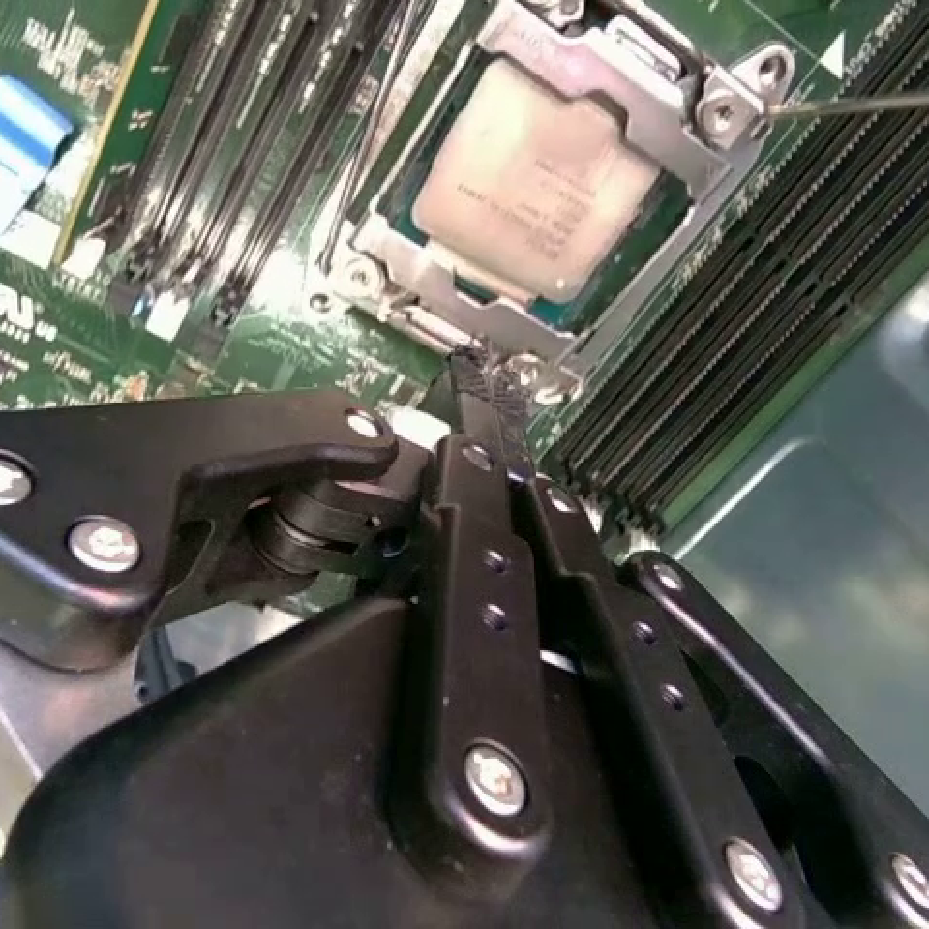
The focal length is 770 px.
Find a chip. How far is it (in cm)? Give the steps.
Location: (535, 188)
Edge pixels: (484, 285), (583, 99)
Size in pixels = √((583 − 484)² + (285 − 99)²) = 211 px
Physical size ≈ 4.3 cm
Distance from the camera = focal length × physical size ÷ size in pixels = 770 × 4.3 ÷ 211 = 15.7 cm
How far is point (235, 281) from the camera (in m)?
0.179
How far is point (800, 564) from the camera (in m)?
0.178
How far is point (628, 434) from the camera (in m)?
0.201
